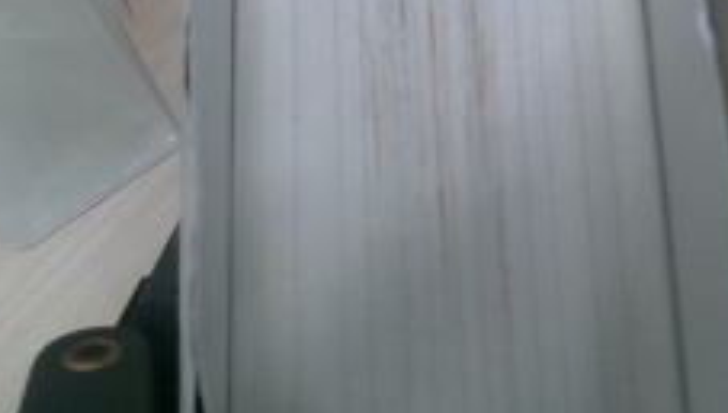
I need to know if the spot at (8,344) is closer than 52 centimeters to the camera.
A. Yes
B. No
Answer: A. Yes
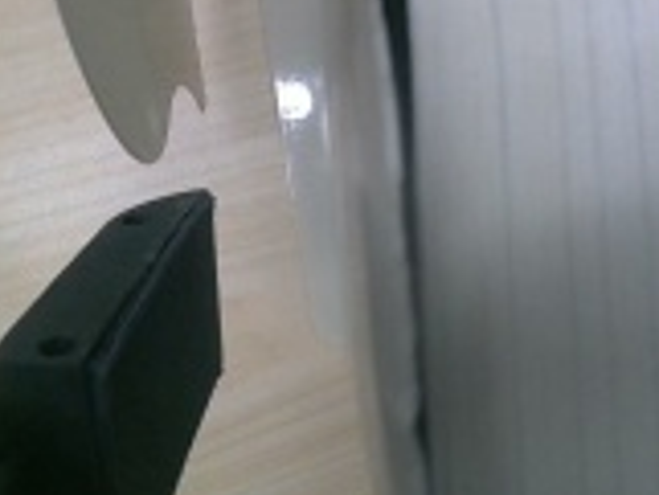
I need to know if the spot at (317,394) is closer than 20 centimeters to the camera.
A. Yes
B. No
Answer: B. No
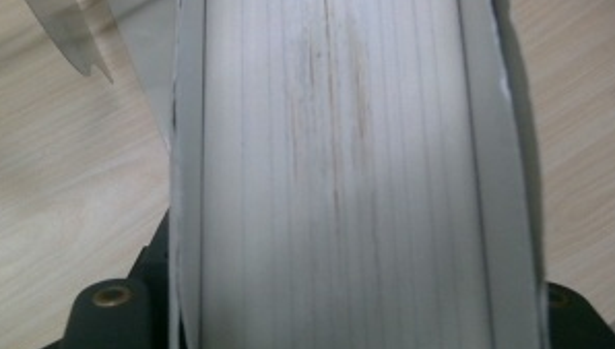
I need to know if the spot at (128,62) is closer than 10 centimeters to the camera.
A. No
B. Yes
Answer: A. No
